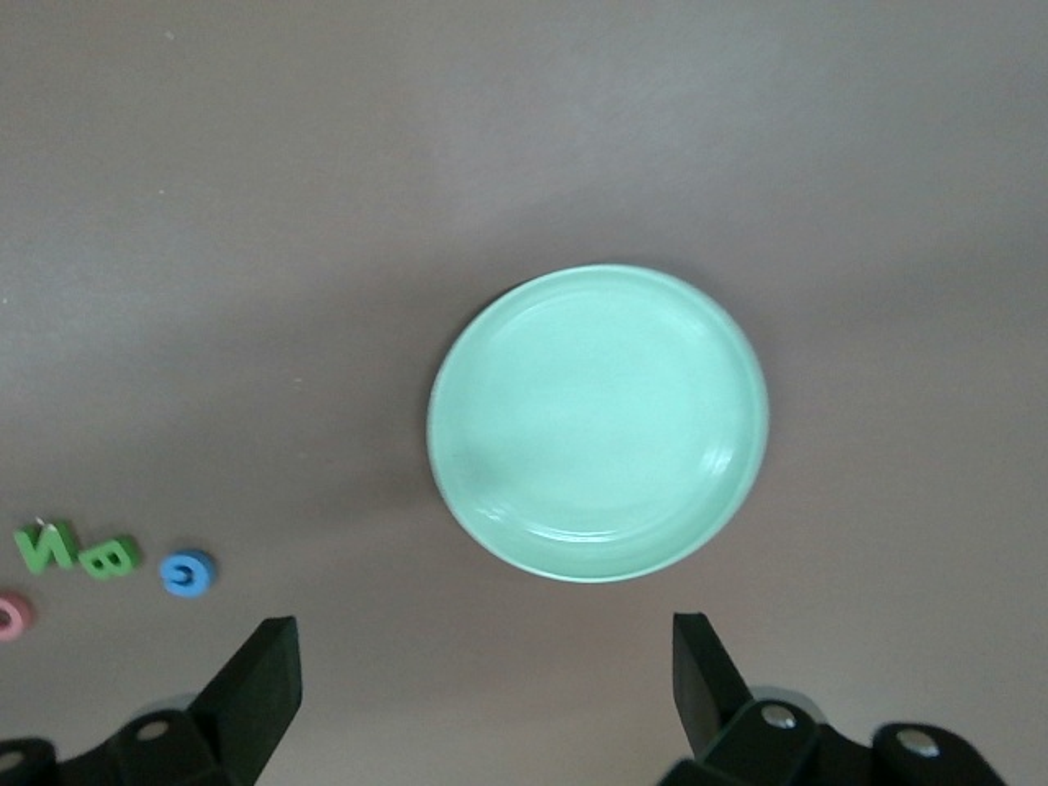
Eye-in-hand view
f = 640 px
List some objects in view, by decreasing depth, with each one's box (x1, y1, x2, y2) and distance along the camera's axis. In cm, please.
- green letter N: [15, 521, 79, 575]; 40.8 cm
- mint green plate: [427, 265, 768, 583]; 39.4 cm

